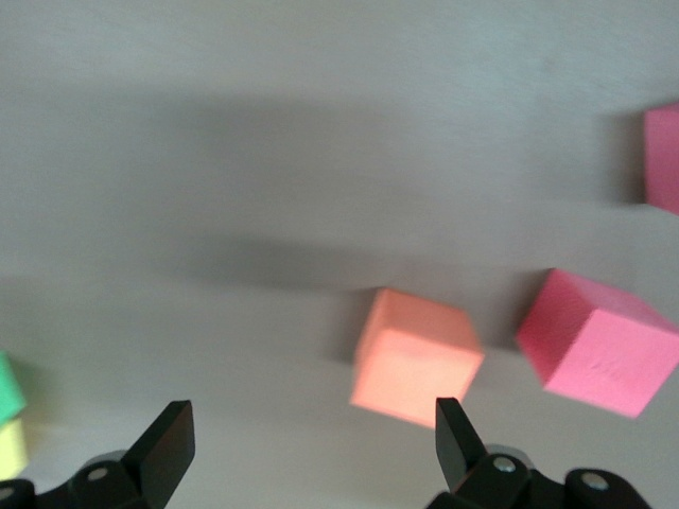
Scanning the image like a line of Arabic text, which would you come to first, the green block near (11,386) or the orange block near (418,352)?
The orange block
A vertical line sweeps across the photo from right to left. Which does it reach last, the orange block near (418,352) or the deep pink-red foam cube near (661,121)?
The orange block
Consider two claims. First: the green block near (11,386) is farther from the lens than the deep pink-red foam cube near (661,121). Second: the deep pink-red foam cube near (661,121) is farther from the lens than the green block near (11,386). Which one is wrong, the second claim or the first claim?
The second claim
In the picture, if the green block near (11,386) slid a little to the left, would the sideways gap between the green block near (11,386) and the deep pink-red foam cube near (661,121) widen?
Yes
